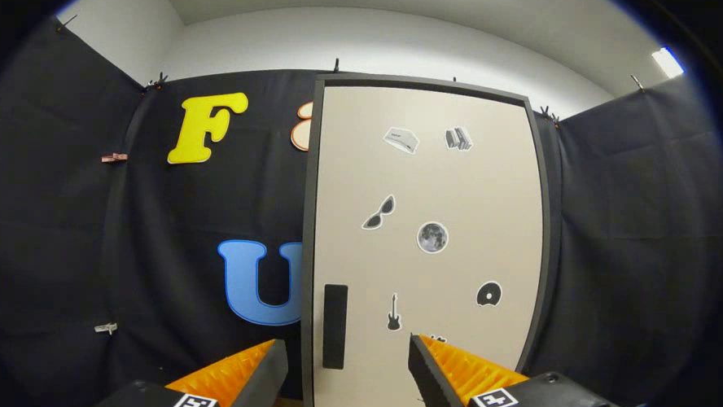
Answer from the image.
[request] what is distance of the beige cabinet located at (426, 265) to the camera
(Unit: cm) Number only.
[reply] 39.7
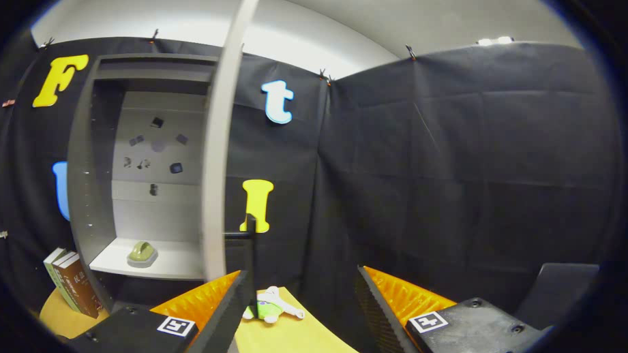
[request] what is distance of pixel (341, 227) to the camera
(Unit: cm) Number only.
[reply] 114.2
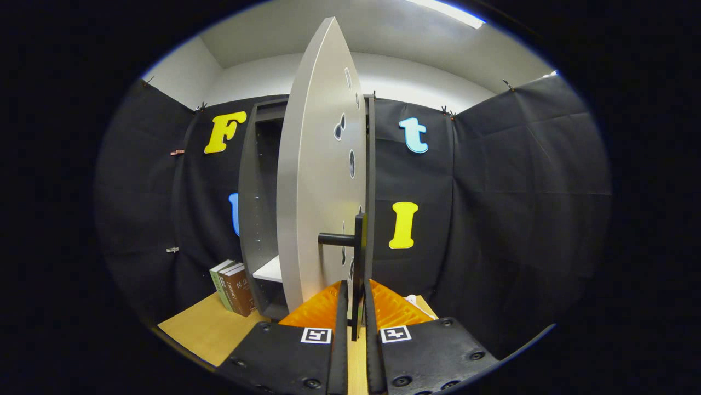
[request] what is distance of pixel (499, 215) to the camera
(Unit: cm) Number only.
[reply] 70.4
